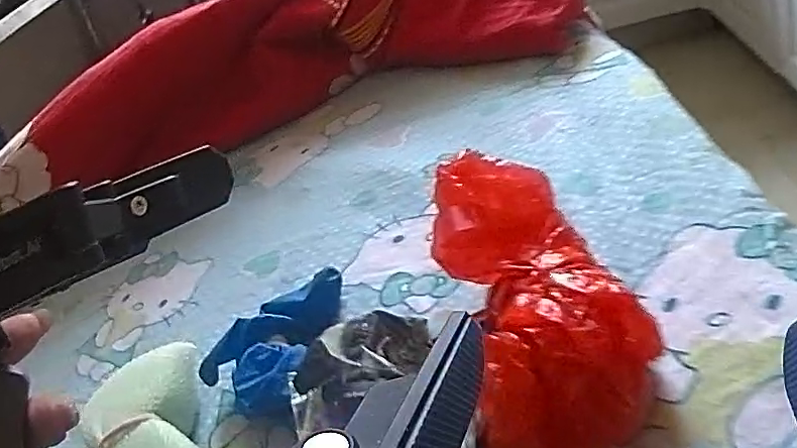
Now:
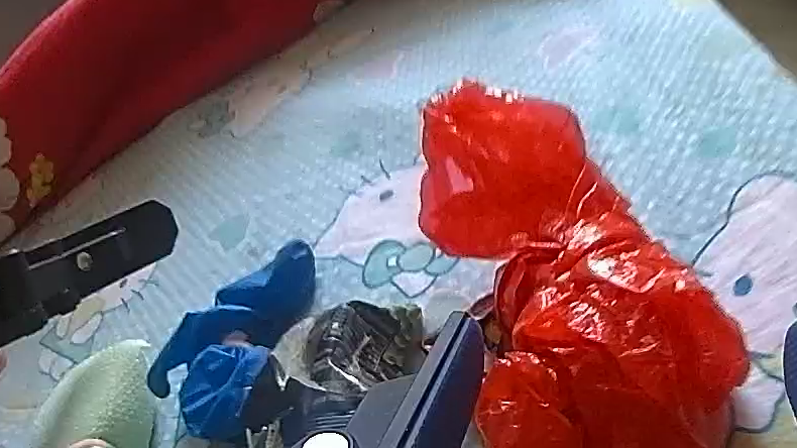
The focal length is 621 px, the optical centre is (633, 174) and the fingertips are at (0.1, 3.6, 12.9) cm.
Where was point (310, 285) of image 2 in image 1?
[337, 303]
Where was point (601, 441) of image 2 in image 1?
[557, 396]
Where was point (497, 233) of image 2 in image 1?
[489, 261]
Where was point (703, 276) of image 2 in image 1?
[639, 295]
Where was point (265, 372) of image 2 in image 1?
[314, 352]
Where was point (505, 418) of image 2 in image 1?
[492, 375]
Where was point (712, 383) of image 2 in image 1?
[636, 355]
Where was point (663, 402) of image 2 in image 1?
[602, 367]
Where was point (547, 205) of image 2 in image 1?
[525, 240]
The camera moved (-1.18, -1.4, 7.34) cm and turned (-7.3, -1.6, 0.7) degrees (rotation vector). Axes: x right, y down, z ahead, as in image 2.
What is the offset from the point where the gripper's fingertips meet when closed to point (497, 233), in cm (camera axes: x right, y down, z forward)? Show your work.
Same point in image 1: (489, 261)
Lens distortion: small
Without the rotation = (489, 261) rotated by (7.3, 1.6, -0.7) degrees = (509, 183)
Shift in y = 183 - 233 = -50 px
Pixels from centre = 183 - 174 = 9 px
Depth = (focal length * move down - pixels from centre * move ahead) / shift = (621 * (-1.4) - 9 * 7.34) / (-50) = (-869.4 - 66.06) / (-50) = -935.46 / (-50) = 18.7 cm
Right of the camera = (x - centre x) * depth / focal length = (497 - 633) * 18.7 / 621 = -4.1 cm
Down from the camera = (y - centre y) * depth / focal length = (233 - 174) * 18.7 / 621 = 1.8 cm
Offset = (right, down, depth) - fingertips = (-4.1, 1.8, 18.7) - (0.1, 3.6, 12.9) = (-4.2, -1.8, 5.8) cm
Between the fingers? no
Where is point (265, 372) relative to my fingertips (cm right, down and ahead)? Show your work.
Same point in image 1: (314, 352)
Lens distortion: noticeable, but triangulation still works here
Without the rotation = (314, 352) rotated by (7.3, 1.6, -0.7) degrees = (346, 271)
Shift in y = 271 - 372 = -101 px
Pixels from centre = 271 - 174 = 97 px
Depth = (focal length * move down - pixels from centre * move ahead) / shift = (621 * (-1.4) - 97 * 7.34) / (-101) = (-869.4 - 711.98) / (-101) = -1581.38 / (-101) = 15.7 cm
Right of the camera ~ -11.2 cm
Down from the camera ~ 6.0 cm
Offset = (right, down, depth) - fingertips = (-11.2, 6.0, 15.7) - (0.1, 3.6, 12.9) = (-11.3, 2.4, 2.8) cm
Between the fingers? no
